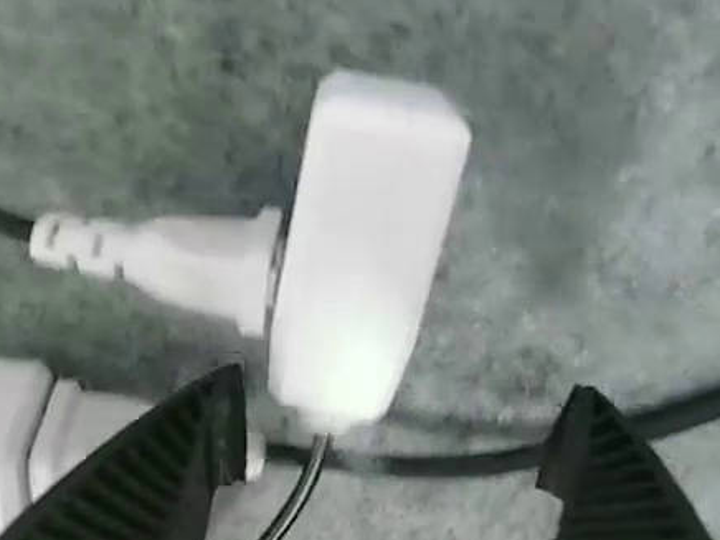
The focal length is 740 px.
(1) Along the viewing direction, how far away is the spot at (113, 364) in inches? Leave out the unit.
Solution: 8.1
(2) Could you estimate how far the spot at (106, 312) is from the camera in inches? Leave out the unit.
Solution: 7.8
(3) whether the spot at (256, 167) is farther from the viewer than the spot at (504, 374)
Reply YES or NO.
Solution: NO
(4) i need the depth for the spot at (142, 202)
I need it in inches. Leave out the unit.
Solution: 7.5
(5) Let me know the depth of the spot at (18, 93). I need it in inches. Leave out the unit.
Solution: 7.0
